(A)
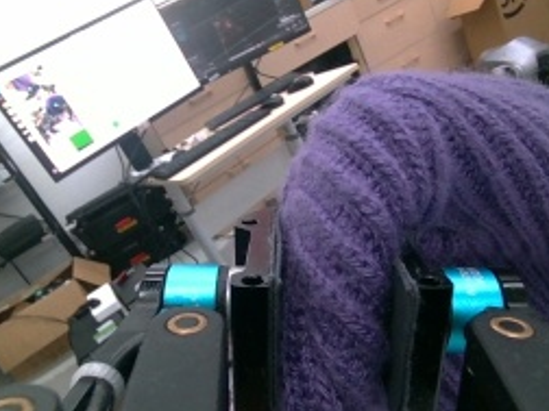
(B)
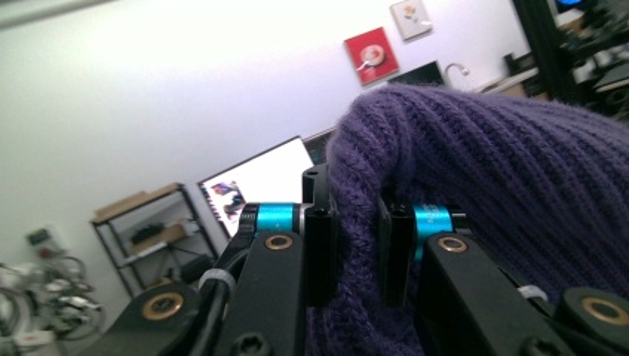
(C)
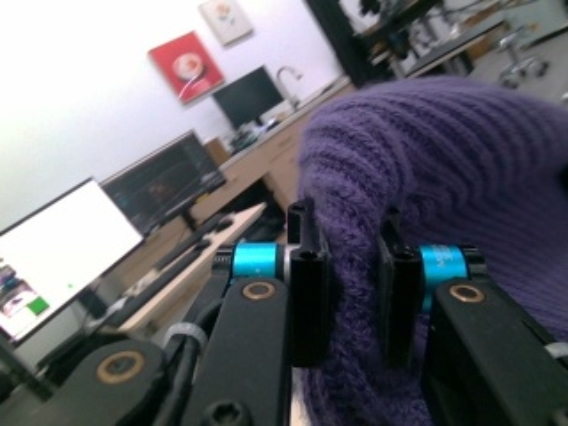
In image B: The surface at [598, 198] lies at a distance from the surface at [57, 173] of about 3.42 m.
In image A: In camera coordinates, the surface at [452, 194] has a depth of 0.10 m.
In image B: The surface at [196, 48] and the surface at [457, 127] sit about 3.28 m from each other.
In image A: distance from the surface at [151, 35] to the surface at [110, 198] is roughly 1.25 m
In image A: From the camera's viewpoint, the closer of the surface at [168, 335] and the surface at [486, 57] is the surface at [168, 335].
